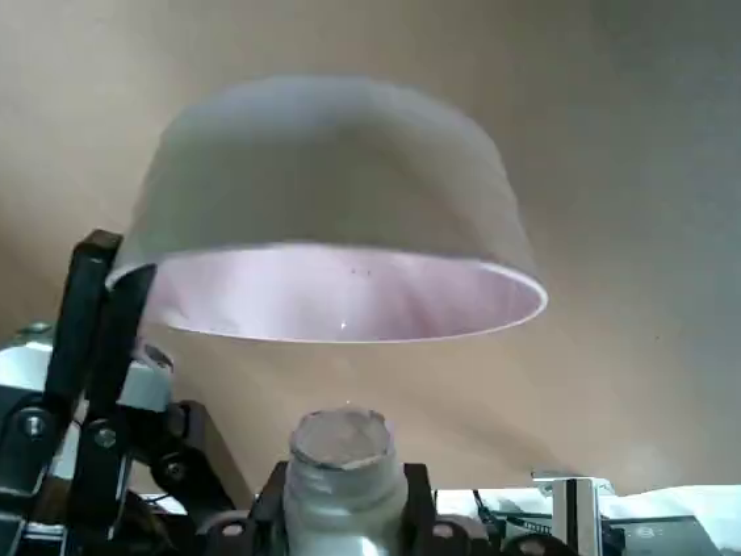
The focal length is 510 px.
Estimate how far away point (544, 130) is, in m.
0.274
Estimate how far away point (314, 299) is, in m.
0.206
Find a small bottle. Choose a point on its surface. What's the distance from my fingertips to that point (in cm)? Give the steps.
Where the fingertips would meet: at (353, 488), depth ~ 15.6 cm
Small bottle: at (347, 485), depth ~ 11.6 cm
Forward = object depth - fingertip depth = 11.6 - 15.6 = -4.0 cm
Right of the fingertips ~ 0.1 cm
Down from the fingertips ~ -1.3 cm
Distance = sqrt(forward**2 + right**2 + down**2) = sqrt((-4.0)**2 + 0.1**2 + (-1.3)**2) = 4.2 cm
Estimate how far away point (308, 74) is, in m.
0.279
